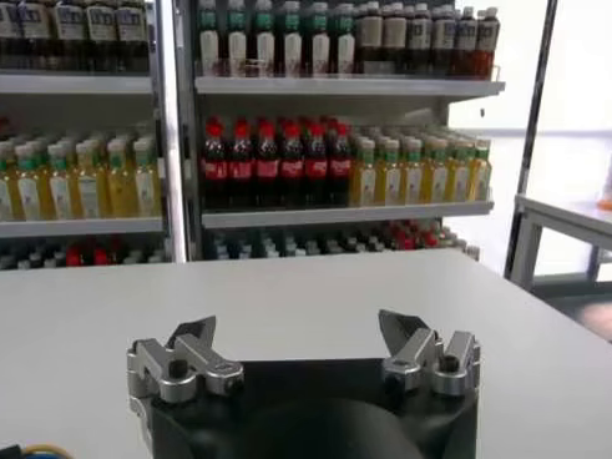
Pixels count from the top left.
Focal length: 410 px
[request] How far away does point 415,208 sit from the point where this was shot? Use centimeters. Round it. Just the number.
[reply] 123
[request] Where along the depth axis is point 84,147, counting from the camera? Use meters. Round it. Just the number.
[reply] 1.05
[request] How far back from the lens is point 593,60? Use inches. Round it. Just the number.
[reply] 76
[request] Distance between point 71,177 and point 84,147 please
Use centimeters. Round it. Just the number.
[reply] 8
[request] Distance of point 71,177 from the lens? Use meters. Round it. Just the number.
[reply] 1.05
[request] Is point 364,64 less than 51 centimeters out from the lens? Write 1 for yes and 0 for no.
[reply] 0
